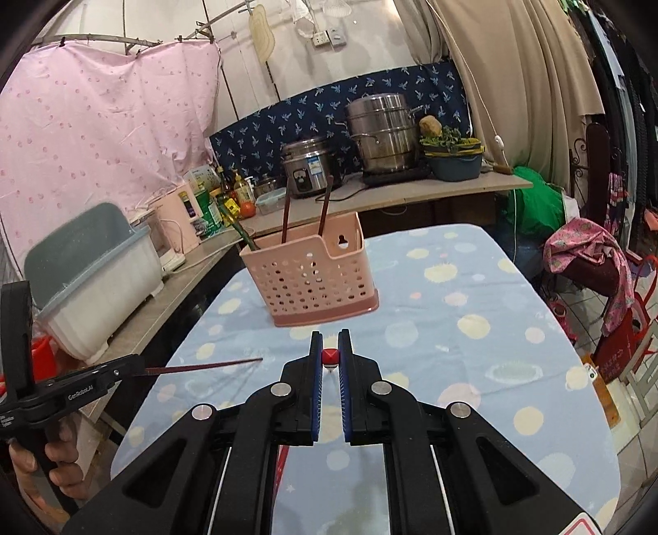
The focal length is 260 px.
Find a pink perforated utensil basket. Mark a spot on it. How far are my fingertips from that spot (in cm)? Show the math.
Where the fingertips would meet: at (332, 347), depth ≈ 12.9 cm
Pink perforated utensil basket: at (311, 279), depth ≈ 37.3 cm
Ahead = object depth - fingertip depth = 37.3 - 12.9 = 24.4 cm
Right of the fingertips ≈ -2.9 cm
Down from the fingertips ≈ -3.2 cm
Distance = √(ahead² + right² + down²) = √(24.4² + (-2.9)² + (-3.2)²) = 24.8 cm
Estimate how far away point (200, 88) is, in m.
0.996
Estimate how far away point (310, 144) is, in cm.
99.5
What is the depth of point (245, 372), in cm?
35.6
